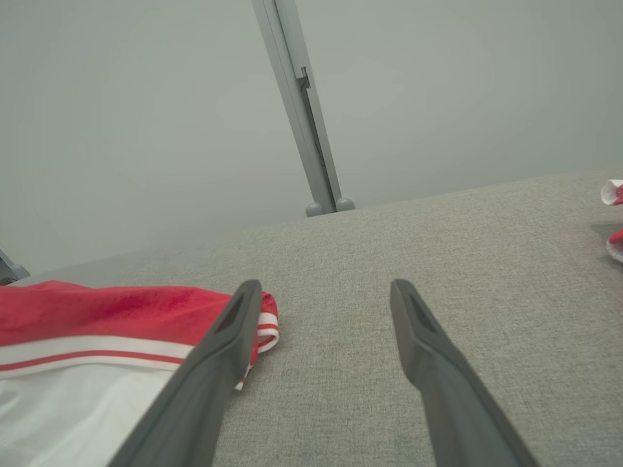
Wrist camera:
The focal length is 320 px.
[request] Based on this photo, what's the distance between point [259, 206] and point [85, 332]? [millimetres]
[reply] 592
[request] Report the depth value at point [281, 345]. [millimetres]
[reply] 219
[request] Given point [400, 194] and point [85, 332], return the one farther from the camera.
[reply] point [400, 194]
[request] Can you tell if point [382, 34] is closer to the camera than point [427, 231]?
[reply] no
[request] If I'm looking through this camera, how far away is point [563, 77]? [millimetres]
[reply] 539
